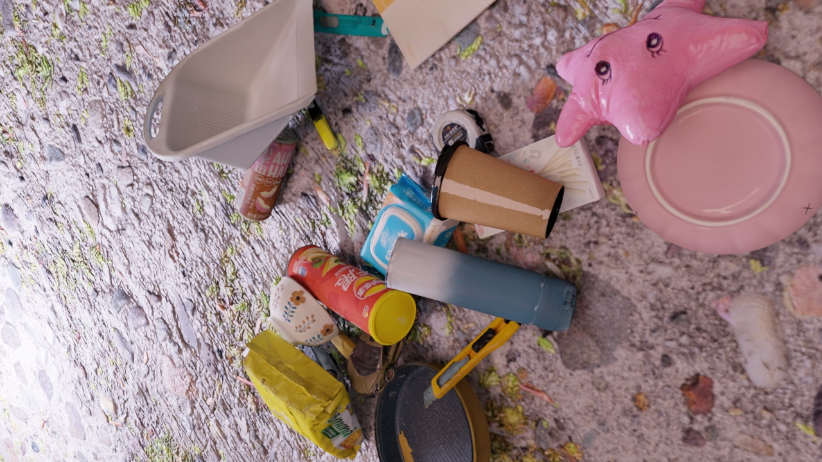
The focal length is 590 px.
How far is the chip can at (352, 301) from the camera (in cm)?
80.0
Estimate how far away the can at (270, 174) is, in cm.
88.8
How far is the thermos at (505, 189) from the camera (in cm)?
64.7
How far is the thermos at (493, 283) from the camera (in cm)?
68.8
